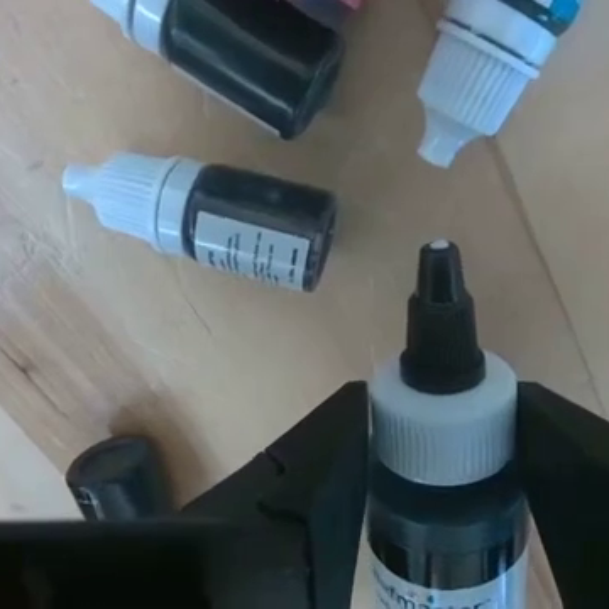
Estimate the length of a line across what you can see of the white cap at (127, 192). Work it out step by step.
Real size ≈ 1.4 cm
Opposite edges: (119, 230), (136, 154)
Size in pixels = √((136 − 119)² + (230 − 154)²) = 78 px
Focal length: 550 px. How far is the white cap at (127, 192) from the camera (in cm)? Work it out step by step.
Depth = focal length × real size / size in pixels = 550 × 1.4 / 78 = 9.9 cm
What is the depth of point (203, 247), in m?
0.096
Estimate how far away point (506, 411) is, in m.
0.091
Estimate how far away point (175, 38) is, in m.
0.082
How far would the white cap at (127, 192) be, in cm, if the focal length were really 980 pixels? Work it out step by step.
Depth = focal length × real size / size in pixels = 980 × 1.4 / 78 = 17.6 cm
